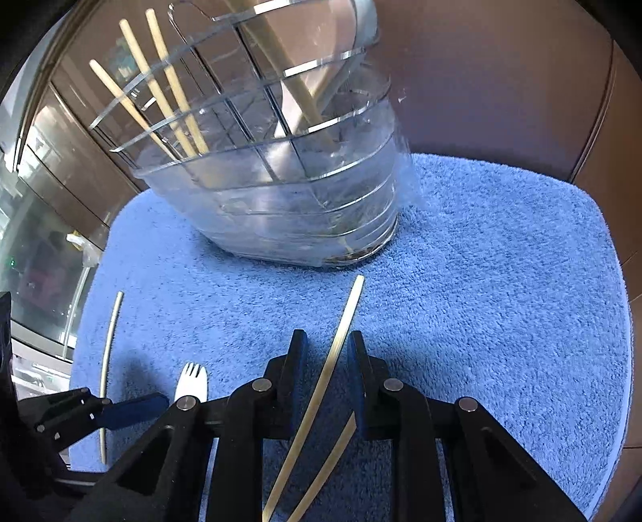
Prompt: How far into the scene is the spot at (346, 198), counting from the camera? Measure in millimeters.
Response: Around 97 mm.

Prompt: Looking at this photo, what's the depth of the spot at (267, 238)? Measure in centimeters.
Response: Around 13.3 cm.

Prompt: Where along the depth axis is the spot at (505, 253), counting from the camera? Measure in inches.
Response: Around 5.1 in.

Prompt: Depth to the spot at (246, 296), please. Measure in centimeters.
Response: Around 15.7 cm.

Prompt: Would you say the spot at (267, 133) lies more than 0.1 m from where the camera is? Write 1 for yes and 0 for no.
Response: 0

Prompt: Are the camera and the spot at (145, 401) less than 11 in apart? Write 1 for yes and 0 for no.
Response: 1

